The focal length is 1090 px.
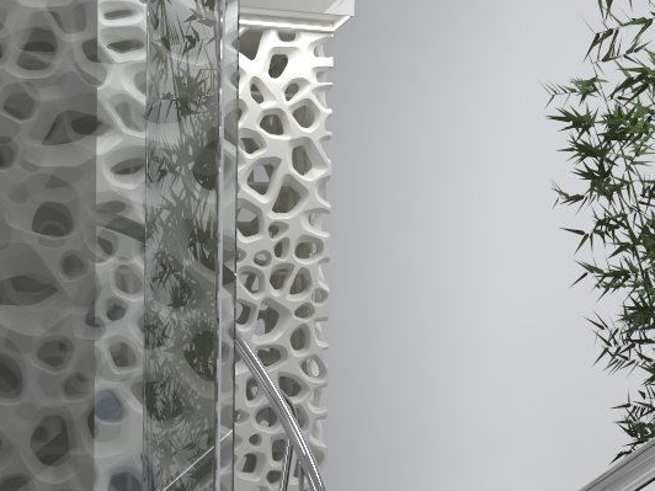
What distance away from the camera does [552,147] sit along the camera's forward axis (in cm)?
860

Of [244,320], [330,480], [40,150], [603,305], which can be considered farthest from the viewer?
[603,305]

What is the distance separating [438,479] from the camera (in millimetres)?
8324

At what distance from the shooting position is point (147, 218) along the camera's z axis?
3.16 feet

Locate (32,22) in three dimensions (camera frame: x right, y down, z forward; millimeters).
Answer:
(-246, -186, 944)

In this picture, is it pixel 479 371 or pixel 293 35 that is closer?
pixel 293 35

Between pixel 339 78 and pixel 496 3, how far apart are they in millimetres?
1412

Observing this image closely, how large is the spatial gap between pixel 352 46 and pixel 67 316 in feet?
24.5

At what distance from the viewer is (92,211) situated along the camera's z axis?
95 centimetres

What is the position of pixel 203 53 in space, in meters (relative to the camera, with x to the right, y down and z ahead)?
(-0.11, -0.17, 0.98)

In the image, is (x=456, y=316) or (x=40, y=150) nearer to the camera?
(x=40, y=150)

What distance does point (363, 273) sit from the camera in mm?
8212

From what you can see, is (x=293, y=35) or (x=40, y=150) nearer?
(x=40, y=150)

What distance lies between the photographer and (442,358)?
8353mm

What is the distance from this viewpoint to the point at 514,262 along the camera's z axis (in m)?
8.51

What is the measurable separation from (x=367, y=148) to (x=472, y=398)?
209 cm

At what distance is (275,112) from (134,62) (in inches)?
191

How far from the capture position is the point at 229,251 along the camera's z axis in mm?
979

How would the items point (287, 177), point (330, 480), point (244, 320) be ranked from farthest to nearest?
point (330, 480) > point (244, 320) > point (287, 177)

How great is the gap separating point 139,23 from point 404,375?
24.4 ft

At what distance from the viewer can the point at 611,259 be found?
872 cm

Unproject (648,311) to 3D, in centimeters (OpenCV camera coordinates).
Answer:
(124, 26, 416)

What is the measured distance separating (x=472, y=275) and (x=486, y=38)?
183cm
